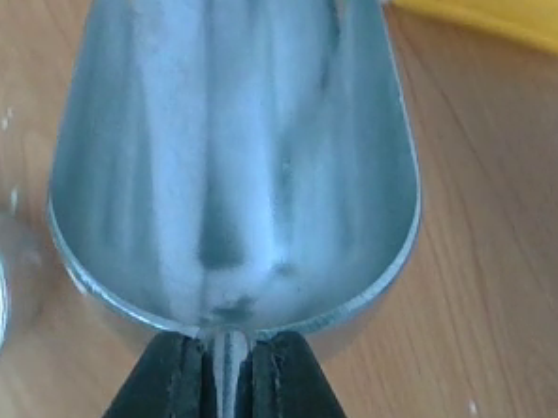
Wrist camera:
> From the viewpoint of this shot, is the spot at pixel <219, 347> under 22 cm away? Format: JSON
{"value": true}
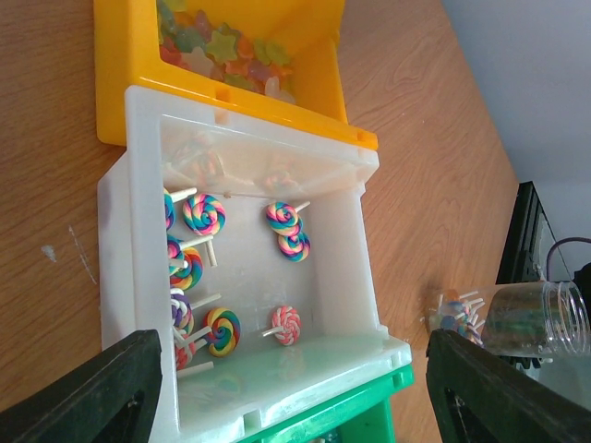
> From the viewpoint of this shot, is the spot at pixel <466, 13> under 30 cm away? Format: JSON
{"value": false}
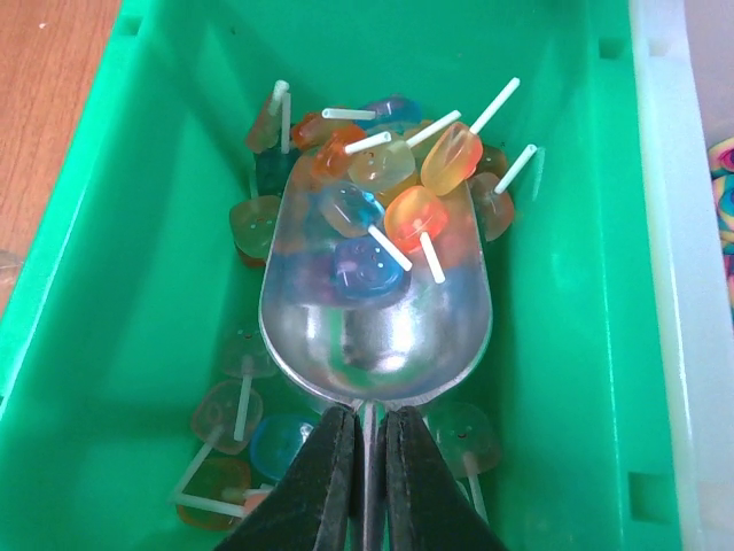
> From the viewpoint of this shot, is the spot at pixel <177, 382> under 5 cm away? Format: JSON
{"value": false}
